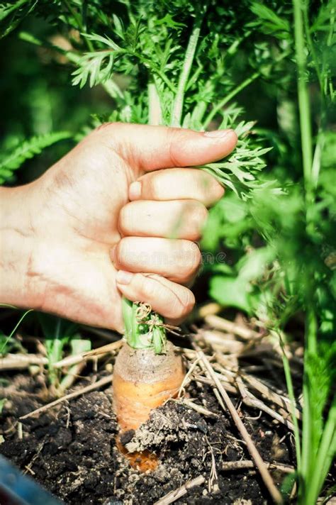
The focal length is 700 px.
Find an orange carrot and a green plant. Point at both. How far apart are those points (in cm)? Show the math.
Orange carrot: pixel (144, 375), depth ≈ 37.7 cm
Green plant: pixel (57, 347), depth ≈ 41.3 cm
Difference across the image ≈ 5.4 cm
Depth difference = 41.3 - 37.7 = 3.6 cm
Distance = √(difference across the image² + depth difference²) = √(5.4² + 3.6²) = 6.5 cm
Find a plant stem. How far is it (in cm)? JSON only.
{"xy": [293, 403], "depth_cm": 32.9}
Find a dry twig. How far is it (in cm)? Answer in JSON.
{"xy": [70, 396], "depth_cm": 38.8}
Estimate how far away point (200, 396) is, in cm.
38.3
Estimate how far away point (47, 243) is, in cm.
40.5
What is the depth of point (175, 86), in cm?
37.7
